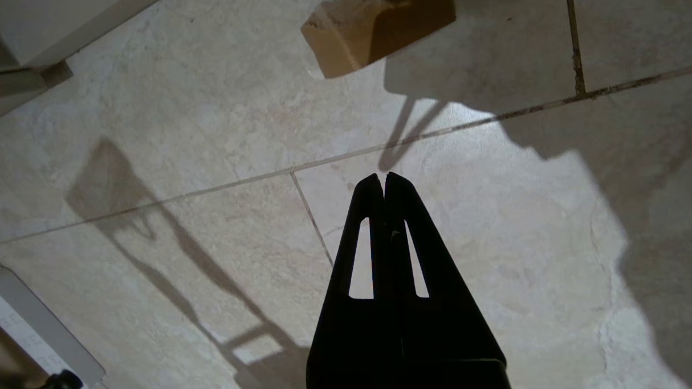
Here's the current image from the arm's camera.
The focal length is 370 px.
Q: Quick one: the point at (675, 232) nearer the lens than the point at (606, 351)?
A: Yes.
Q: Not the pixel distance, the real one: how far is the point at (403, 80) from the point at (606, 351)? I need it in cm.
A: 24.7
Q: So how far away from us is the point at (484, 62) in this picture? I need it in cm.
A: 20.8
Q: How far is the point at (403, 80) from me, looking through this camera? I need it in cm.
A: 22.8
